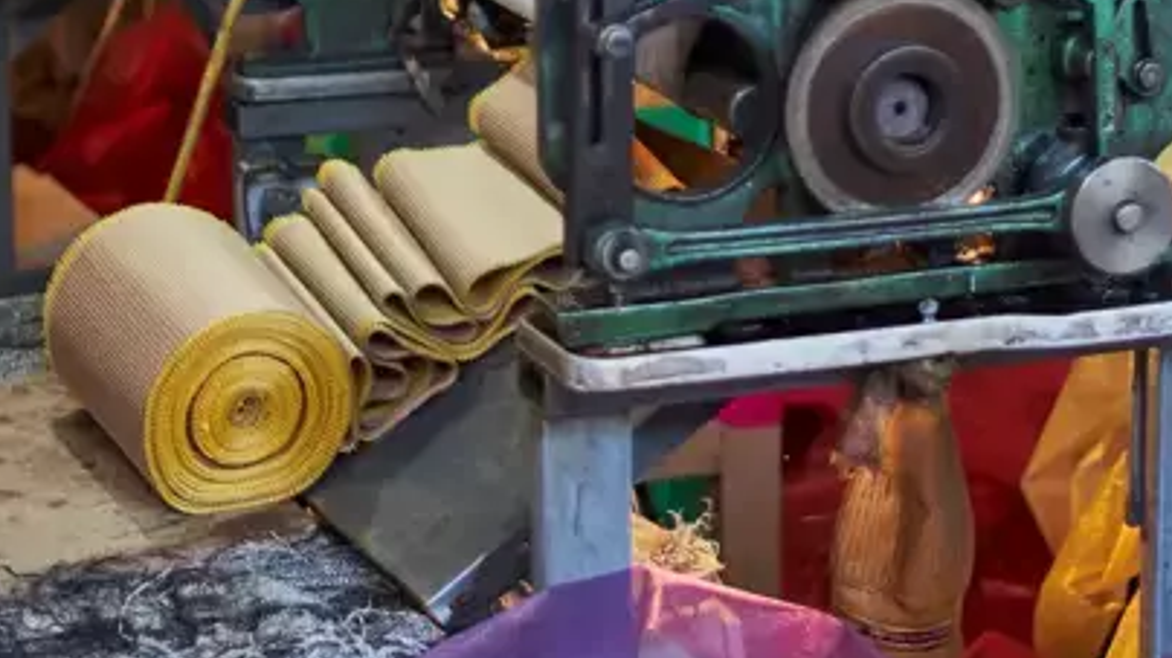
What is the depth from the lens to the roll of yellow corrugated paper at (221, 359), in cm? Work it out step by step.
Edges: (87, 228), (310, 486)
Real size parallel to the image plane ≈ 23.8 cm
Size in the image = √((310 − 87)² + (486 − 228)²) = 341 px
Focal length ≈ 3260 px
Depth = focal length × real size ÷ size in the image = 3260 × 23.8 ÷ 341 = 227.5 cm
